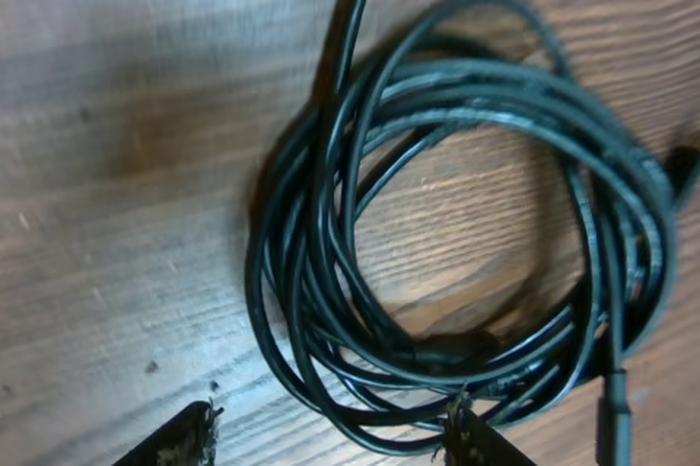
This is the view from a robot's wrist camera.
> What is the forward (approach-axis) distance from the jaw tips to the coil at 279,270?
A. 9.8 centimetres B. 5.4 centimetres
B
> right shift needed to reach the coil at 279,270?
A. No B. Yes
A
